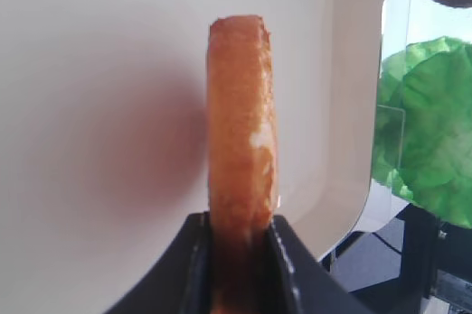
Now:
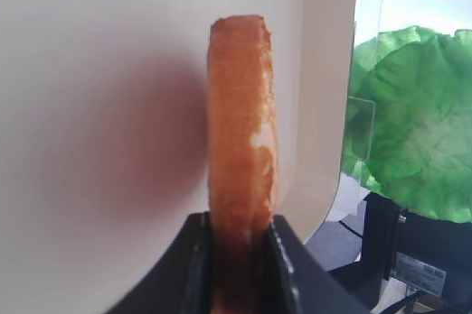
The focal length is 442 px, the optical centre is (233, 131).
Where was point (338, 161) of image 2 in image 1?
[368, 167]
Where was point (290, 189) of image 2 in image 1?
[321, 193]
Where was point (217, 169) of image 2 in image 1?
moved
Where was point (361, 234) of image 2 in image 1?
[400, 250]
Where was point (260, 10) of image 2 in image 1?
[290, 21]
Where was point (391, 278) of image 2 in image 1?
[431, 297]
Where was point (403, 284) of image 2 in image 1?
[446, 304]
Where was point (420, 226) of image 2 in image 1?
[461, 243]
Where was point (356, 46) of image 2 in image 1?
[386, 57]
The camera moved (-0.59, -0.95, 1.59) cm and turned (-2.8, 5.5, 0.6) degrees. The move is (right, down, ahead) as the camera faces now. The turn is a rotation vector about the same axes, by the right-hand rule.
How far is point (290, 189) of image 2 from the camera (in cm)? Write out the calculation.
Same point in image 1: (321, 193)
Lens distortion: small
With the camera's turn undone = (321, 193) rotated by (2.8, -5.5, -0.6) degrees = (278, 170)
Shift in y = 170 - 189 = -19 px
Pixels from centre = 170 - 131 = 39 px
Depth = (focal length * move down - pixels from centre * move ahead) / shift = (442 * (-0.95) - 39 * 1.59) / (-19) = (-419.9 - 62.01) / (-19) = -481.91 / (-19) = 25.4 cm
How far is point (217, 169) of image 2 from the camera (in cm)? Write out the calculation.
Same point in image 1: it moved, so can't triangulate
Estimated depth ~ 10.3 cm
